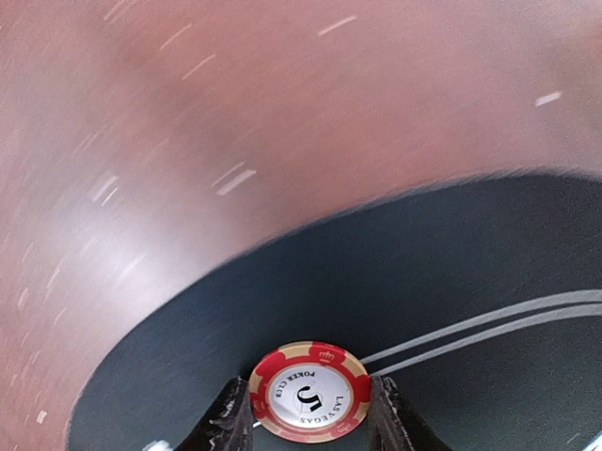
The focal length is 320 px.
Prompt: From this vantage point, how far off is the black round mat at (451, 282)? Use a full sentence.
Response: The camera depth at the black round mat at (451, 282) is 89mm.

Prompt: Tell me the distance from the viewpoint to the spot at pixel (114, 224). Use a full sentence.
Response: From the lens, the spot at pixel (114, 224) is about 93mm away.

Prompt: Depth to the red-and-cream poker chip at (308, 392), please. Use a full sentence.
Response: The red-and-cream poker chip at (308, 392) has a depth from the camera of 87mm.

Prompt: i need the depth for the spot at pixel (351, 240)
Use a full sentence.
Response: The distance between the lens and the spot at pixel (351, 240) is 89mm.

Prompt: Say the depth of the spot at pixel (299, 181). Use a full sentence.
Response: From where the picture was taken, the spot at pixel (299, 181) is about 90mm away.

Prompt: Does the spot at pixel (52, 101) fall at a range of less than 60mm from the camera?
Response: no

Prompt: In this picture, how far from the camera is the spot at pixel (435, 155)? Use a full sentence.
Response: The photo places the spot at pixel (435, 155) at a depth of 88mm.

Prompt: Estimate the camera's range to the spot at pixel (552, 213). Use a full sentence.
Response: The estimated depth of the spot at pixel (552, 213) from the camera is 86mm.

